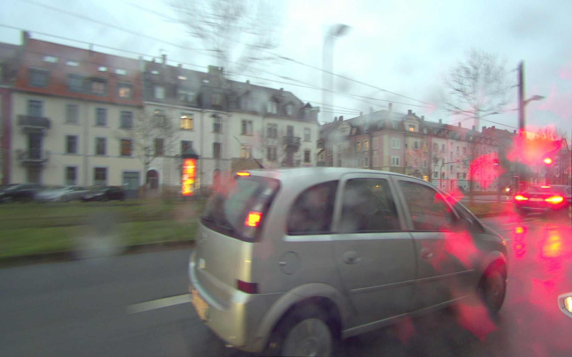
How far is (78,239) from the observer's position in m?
6.35

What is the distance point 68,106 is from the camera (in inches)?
1278

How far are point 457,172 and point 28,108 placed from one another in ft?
263

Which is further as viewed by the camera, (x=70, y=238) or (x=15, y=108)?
(x=15, y=108)

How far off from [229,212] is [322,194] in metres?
0.79

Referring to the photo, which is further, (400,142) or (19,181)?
(400,142)

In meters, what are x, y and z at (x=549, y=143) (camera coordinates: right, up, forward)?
(42.63, 5.81, 47.80)

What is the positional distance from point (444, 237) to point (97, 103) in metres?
39.5

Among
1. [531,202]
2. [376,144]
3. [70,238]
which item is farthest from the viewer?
[376,144]

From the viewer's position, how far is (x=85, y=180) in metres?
32.9

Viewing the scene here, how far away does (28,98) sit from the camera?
100 feet

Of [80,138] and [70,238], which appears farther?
[80,138]

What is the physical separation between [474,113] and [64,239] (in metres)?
18.1

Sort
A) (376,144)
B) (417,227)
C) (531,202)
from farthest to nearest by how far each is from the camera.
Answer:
(376,144) → (531,202) → (417,227)

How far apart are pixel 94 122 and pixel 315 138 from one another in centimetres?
3154

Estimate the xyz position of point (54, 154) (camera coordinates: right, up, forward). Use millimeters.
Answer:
(-25130, 2730, 31567)

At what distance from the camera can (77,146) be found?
3262 cm

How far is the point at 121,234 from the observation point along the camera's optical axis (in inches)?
269

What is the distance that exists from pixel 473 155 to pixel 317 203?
16.2 metres

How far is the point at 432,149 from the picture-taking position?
66.6 m

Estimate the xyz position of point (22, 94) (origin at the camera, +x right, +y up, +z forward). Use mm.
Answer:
(-27409, 8563, 30228)

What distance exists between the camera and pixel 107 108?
34.2 meters

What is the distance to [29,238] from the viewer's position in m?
6.41
